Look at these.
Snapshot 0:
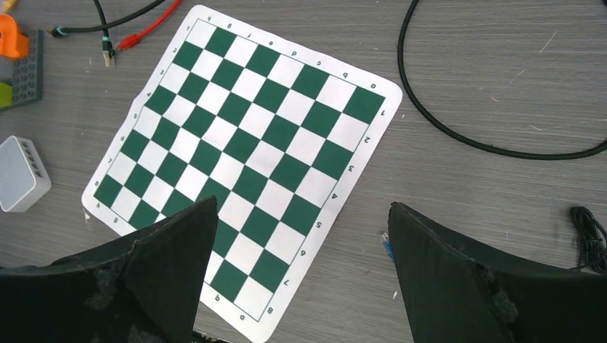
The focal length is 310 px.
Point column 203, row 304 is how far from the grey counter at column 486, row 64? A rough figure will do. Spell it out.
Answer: forty-three centimetres
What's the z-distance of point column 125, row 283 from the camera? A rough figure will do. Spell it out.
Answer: eight centimetres
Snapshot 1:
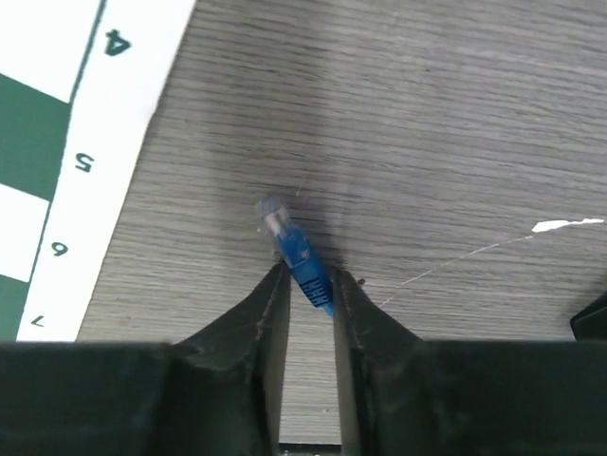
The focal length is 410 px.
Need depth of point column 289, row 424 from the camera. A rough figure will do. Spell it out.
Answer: twenty-one centimetres
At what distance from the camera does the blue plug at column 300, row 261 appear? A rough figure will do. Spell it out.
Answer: fourteen centimetres
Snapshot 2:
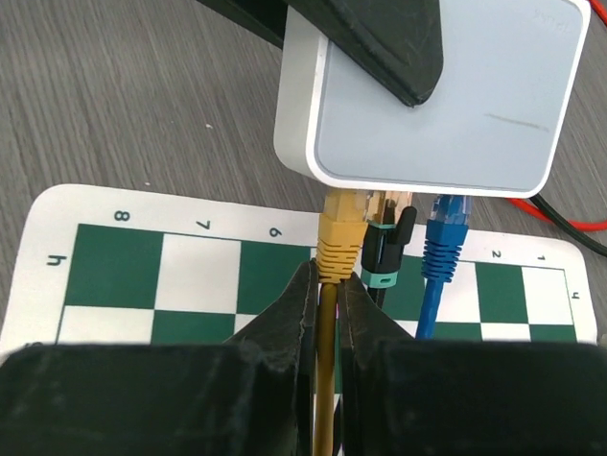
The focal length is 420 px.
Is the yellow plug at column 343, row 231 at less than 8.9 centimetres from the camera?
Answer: no
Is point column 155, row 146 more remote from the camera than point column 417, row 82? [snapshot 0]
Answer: yes
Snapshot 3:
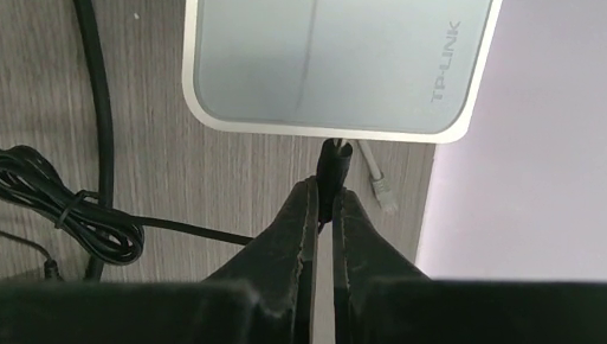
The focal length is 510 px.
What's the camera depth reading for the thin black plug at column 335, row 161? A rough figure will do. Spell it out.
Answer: fourteen centimetres
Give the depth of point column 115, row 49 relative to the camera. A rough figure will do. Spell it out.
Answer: twenty-three centimetres
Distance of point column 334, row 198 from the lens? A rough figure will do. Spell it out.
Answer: thirteen centimetres
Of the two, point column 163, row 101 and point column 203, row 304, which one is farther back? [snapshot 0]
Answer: point column 163, row 101
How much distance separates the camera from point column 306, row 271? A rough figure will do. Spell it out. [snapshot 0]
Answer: thirty-five centimetres
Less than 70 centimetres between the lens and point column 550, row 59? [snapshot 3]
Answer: yes
